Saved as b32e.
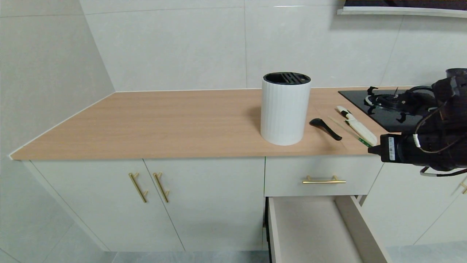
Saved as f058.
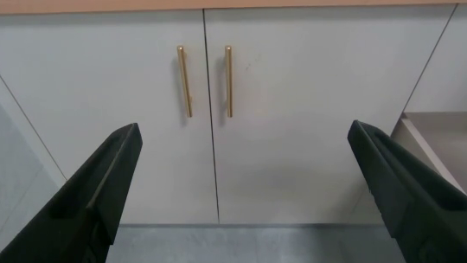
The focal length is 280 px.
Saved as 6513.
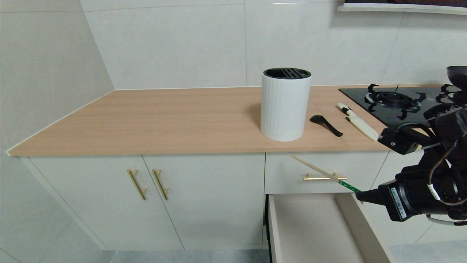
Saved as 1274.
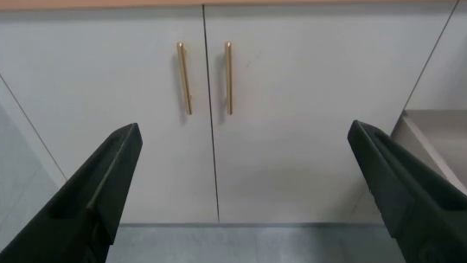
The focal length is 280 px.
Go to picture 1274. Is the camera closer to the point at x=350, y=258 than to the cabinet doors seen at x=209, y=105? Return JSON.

{"estimate": false}

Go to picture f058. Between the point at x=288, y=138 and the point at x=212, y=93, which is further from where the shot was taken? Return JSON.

{"estimate": "point at x=288, y=138"}

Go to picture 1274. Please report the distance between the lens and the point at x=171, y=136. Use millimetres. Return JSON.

{"estimate_mm": 639}

